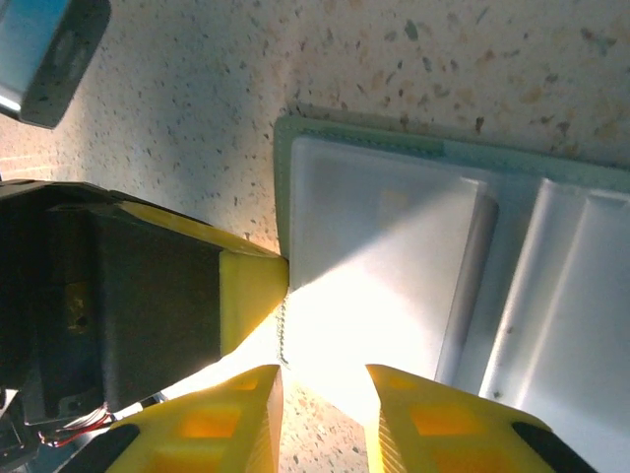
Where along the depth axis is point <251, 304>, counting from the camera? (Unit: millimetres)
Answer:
Close to 127 millimetres.
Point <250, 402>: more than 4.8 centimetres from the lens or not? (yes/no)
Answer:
yes
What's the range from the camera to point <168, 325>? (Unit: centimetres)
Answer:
It's 11.2 centimetres away.
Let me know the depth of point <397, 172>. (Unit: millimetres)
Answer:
About 102 millimetres.
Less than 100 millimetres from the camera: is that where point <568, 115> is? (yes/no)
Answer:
yes
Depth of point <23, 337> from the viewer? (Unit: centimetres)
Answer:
Its depth is about 9.8 centimetres.
